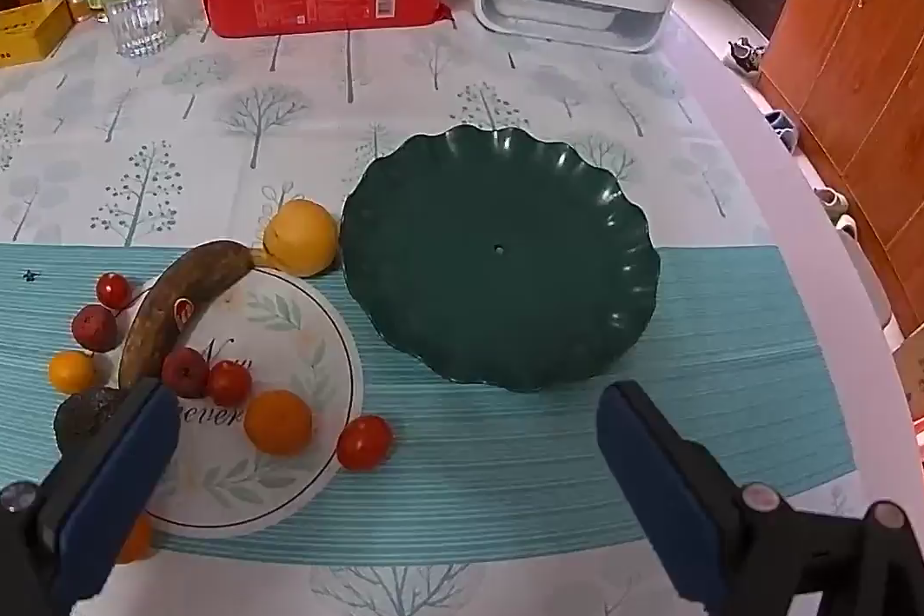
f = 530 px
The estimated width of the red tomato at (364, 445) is 3.2 cm.
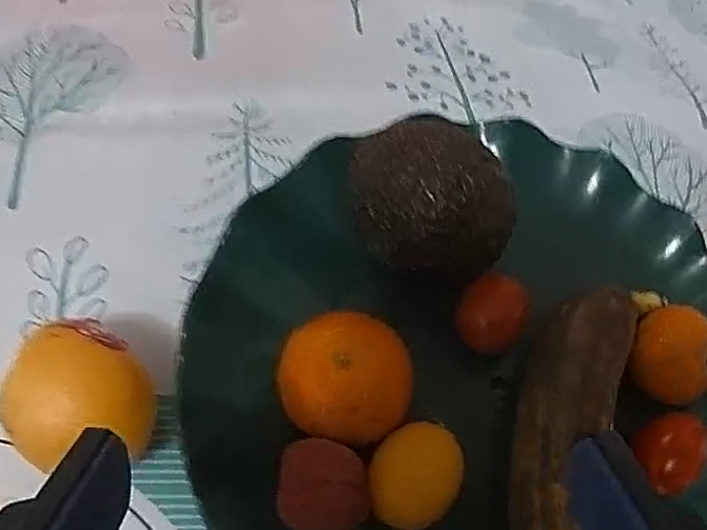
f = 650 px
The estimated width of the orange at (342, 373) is 4.5 cm.
